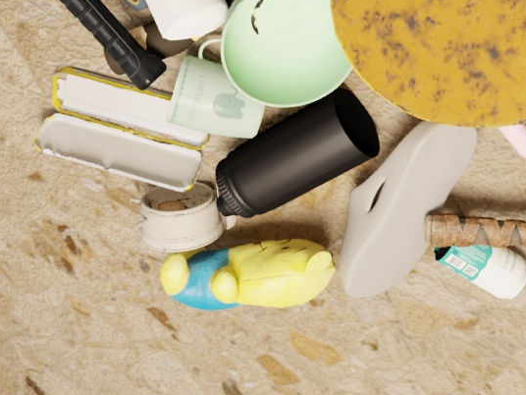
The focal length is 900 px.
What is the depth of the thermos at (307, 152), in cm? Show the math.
Opposite edges: (216, 201), (371, 116)
Real span across the line of sight ≈ 20.3 cm
Span in pixels = √((371 − 216)² + (201 − 116)²) = 177 px
Distance = focal length × real span ÷ span in pixels = 900 × 20.3 ÷ 177 = 103.2 cm
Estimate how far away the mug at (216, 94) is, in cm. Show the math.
Opposite edges: (175, 82), (265, 108)
Real span across the line of sight ≈ 10.7 cm
Span in pixels = √((265 − 175)² + (108 − 82)²) = 94 px
Distance = focal length × real span ÷ span in pixels = 900 × 10.7 ÷ 94 = 102.4 cm
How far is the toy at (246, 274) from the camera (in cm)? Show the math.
Opposite edges: (159, 280), (335, 271)
Real span across the line of sight ≈ 21.3 cm
Span in pixels = √((335 − 159)² + (280 − 271)²) = 176 px
Distance = focal length × real span ÷ span in pixels = 900 × 21.3 ÷ 176 = 108.9 cm
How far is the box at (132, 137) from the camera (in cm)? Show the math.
Opposite edges: (52, 93), (208, 139)
Real span across the line of sight ≈ 19.9 cm
Span in pixels = √((208 − 52)² + (139 − 93)²) = 163 px
Distance = focal length × real span ÷ span in pixels = 900 × 19.9 ÷ 163 = 109.9 cm
